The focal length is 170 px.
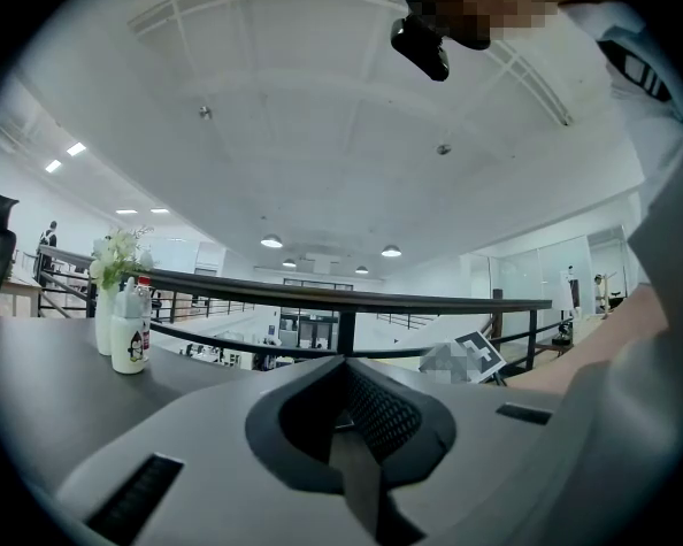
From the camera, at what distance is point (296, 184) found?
3.56 m

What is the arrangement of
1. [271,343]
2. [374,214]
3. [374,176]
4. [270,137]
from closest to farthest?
[270,137], [374,176], [374,214], [271,343]

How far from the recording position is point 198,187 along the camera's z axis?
2.49 metres

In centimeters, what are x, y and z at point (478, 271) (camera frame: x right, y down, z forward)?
(375.6, -1.8, 396.6)

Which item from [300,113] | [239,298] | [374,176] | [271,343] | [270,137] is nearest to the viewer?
[239,298]

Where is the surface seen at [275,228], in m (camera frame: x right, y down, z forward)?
(-2.083, -1.405, 5.165)

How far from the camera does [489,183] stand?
2357 mm

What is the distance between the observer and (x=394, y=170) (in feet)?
9.81

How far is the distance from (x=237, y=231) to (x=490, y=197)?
581.4 cm

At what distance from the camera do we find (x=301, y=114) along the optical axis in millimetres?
2012

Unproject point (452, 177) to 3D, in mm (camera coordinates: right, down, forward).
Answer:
(2227, -1928, 2836)

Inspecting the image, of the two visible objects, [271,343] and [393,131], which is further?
[271,343]

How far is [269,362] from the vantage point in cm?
629.9

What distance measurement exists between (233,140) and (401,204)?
3796 millimetres

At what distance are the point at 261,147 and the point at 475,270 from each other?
228.26 inches

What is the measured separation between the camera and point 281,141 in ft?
8.20

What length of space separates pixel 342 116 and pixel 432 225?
3.30 meters

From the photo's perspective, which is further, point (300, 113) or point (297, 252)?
point (297, 252)

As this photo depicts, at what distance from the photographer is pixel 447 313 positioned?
0.67 metres

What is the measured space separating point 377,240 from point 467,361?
19.444 feet

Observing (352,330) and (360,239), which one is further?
(360,239)

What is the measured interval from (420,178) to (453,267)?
2.28m

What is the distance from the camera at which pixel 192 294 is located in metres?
0.53
